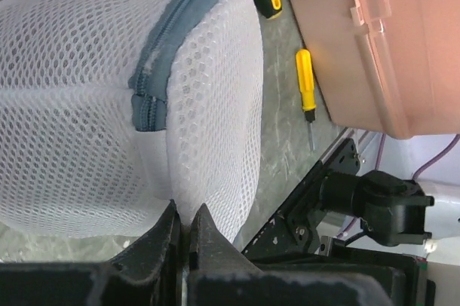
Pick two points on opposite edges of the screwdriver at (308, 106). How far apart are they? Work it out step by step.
Actual size ≈ 15.1 cm
Edge pixels: (302, 49), (314, 151)
Size in pixels = √((314 - 302)² + (151 - 49)²) = 103 px
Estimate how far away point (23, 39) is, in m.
0.127
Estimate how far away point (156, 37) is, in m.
0.112
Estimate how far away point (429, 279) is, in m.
0.179
